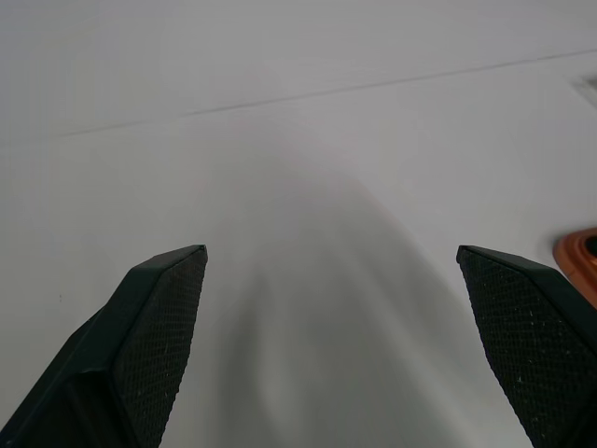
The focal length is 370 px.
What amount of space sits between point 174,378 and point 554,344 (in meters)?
0.073

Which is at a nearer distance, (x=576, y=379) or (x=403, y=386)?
(x=576, y=379)

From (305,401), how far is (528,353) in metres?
0.087

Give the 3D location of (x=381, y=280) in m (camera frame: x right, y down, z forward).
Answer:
(0.038, 0.025, 0.167)

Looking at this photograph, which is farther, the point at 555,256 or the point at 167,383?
the point at 555,256

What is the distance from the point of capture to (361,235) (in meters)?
0.184

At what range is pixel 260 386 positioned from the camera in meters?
0.139

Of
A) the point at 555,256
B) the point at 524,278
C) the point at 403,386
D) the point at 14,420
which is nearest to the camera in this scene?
the point at 14,420

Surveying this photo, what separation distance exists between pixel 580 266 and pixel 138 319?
0.604ft

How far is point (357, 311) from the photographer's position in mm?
159

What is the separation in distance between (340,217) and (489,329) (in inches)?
4.39

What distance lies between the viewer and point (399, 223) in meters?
0.188

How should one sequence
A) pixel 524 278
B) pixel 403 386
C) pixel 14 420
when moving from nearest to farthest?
pixel 14 420
pixel 524 278
pixel 403 386

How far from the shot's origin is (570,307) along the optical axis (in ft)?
0.209

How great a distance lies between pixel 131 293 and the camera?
0.221 feet

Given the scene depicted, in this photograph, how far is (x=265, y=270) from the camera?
0.173 metres

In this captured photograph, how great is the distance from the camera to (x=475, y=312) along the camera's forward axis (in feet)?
0.317

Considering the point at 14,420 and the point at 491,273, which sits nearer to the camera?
the point at 14,420

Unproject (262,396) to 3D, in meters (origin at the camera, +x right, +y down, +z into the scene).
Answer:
(-0.013, 0.064, 0.136)

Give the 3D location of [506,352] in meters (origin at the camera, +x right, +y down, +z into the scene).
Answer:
(0.045, 0.027, 0.079)

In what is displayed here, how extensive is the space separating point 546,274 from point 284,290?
0.111m

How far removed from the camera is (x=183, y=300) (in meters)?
0.084

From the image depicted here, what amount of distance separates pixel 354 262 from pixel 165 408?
0.117 metres
